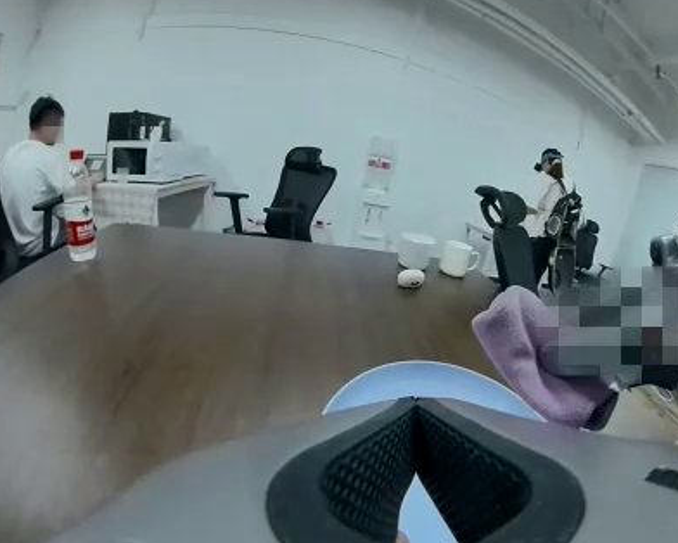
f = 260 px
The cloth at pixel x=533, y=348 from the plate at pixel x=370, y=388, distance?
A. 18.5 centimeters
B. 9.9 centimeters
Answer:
A
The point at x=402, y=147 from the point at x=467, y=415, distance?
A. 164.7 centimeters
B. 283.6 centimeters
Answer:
B
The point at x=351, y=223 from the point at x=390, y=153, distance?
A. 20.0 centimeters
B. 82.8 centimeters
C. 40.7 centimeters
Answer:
B
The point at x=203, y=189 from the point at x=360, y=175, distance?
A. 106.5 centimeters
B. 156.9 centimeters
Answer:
B
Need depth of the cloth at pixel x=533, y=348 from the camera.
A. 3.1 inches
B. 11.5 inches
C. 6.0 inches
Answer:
C
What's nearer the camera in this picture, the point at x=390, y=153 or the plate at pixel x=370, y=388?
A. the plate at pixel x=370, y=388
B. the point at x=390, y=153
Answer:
A
